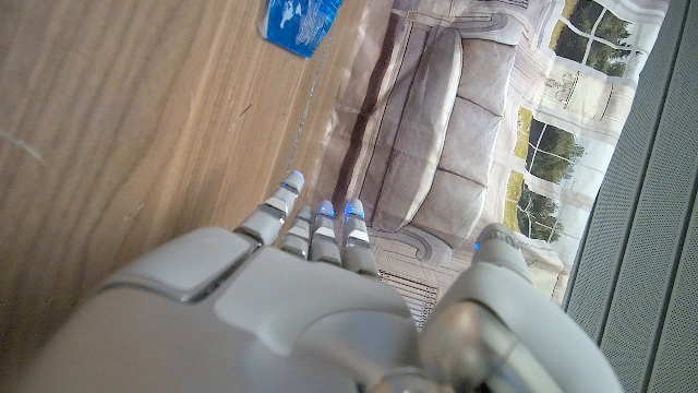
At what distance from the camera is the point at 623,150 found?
1.256 meters

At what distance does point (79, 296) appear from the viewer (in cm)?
11.4

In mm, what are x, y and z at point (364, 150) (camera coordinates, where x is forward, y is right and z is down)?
(641, 31, -134)

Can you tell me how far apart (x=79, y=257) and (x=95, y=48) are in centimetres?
8.1

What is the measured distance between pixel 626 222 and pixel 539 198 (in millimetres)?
978

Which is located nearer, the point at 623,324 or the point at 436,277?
the point at 436,277

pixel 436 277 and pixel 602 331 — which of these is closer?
pixel 436 277

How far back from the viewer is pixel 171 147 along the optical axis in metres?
0.141

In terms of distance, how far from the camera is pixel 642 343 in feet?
3.586

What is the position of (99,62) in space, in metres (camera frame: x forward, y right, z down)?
(0.093, -0.096, -0.050)

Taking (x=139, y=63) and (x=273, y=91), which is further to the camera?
(x=273, y=91)

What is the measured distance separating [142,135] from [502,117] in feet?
2.512

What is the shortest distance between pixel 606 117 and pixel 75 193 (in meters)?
1.081

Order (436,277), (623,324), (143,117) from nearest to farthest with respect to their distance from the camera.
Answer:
1. (143,117)
2. (436,277)
3. (623,324)

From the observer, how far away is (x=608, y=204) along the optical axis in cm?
127.0

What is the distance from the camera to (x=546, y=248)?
2.278 ft

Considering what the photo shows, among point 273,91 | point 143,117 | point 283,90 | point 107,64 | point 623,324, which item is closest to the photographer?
point 107,64

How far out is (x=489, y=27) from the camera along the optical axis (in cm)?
66.6

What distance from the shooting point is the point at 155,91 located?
11.9 cm

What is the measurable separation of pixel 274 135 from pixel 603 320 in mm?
1789

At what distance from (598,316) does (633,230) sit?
438 mm

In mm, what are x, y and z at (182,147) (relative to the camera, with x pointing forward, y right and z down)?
(150, -105, -32)

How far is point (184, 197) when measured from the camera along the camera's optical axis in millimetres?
167
